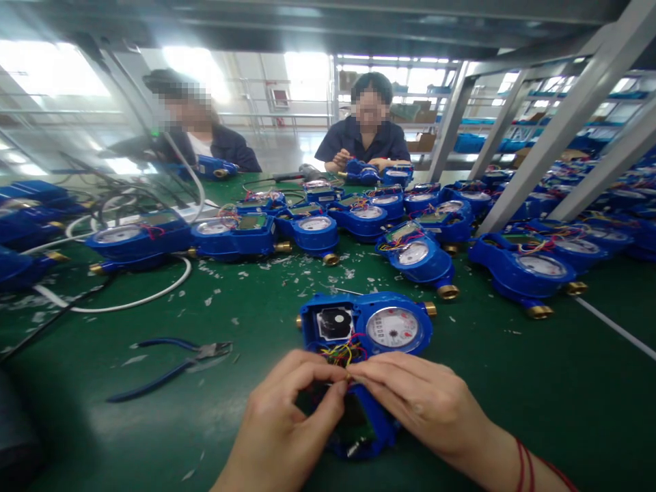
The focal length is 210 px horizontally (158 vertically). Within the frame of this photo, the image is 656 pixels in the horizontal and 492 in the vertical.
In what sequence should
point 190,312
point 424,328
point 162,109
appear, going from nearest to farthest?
point 424,328
point 190,312
point 162,109

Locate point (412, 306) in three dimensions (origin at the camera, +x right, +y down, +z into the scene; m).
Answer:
(0.095, 0.090, 0.228)

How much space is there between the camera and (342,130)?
1020 mm

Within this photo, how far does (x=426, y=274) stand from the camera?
0.324 metres

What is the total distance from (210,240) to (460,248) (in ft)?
1.668

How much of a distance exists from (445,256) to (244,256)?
1.324ft

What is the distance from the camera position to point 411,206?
50.2cm

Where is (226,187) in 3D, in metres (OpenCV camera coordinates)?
(-0.406, -0.319, 0.912)

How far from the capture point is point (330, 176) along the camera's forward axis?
967 mm

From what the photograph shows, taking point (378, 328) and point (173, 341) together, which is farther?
point (173, 341)

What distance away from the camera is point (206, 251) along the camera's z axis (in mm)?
437

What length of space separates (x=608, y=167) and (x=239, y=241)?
669 mm

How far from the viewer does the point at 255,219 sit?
0.419 meters

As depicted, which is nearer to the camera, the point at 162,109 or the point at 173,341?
the point at 173,341

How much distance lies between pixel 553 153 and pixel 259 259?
0.572 metres

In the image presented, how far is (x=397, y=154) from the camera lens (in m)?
1.064

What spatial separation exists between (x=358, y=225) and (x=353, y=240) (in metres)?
0.087

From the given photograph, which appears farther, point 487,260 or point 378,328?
point 487,260

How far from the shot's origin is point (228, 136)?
1.132m

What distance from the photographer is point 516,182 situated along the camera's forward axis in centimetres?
32.9

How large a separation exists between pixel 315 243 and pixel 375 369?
0.289m

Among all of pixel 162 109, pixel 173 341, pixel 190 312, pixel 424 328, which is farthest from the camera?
pixel 162 109

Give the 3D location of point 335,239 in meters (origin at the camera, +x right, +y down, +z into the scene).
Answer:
(0.018, -0.017, 0.436)
